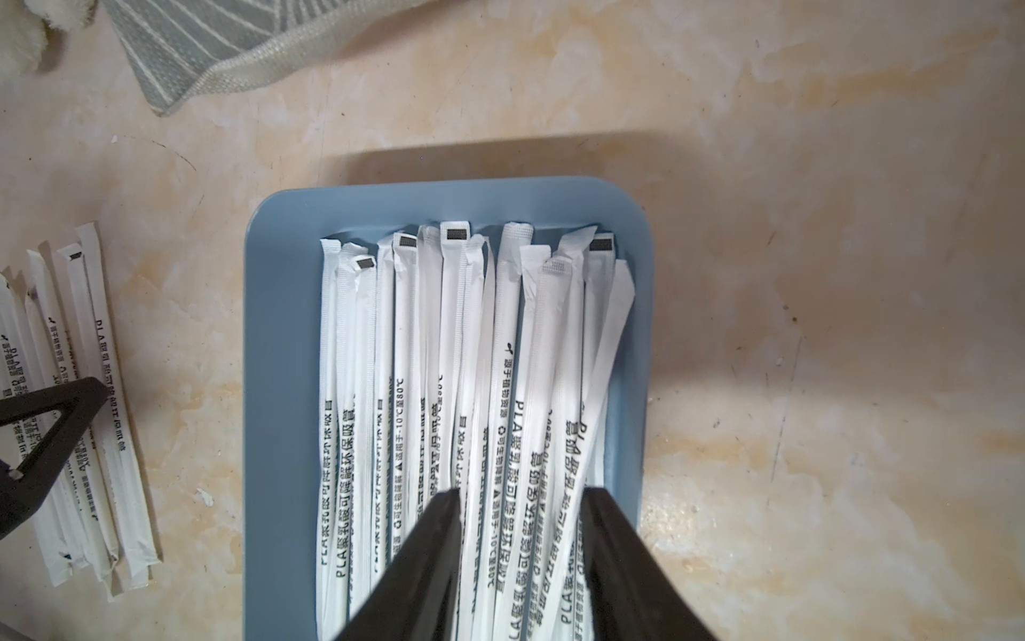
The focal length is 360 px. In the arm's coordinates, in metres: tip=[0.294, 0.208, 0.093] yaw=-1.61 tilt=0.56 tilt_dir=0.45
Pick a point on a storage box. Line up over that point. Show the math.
Storage box: pixel (278, 333)
Going straight down, the gripper lands at: (562, 437)
Gap right in the image ≈ -0.152 m
Gap up in the image ≈ 0.044 m
Image right, in the arm's axes = (cos(yaw), sin(yaw)) = (cos(-1.61), sin(-1.61)) = (-0.039, -0.999)
Image up, in the arm's axes = (-sin(yaw), cos(yaw)) = (0.999, -0.039)
Move = gap right × image right + gap up × image up = -0.152 × (-0.039, -0.999) + 0.044 × (0.999, -0.039) = (0.050, 0.150) m
Target = tip + move = (0.294, 0.208) + (0.050, 0.150) = (0.344, 0.358) m
Length of the move = √(0.050² + 0.150²) = 0.158 m
Lined up before the move (within 0.02 m)? 0.158 ≥ 0.02, so no
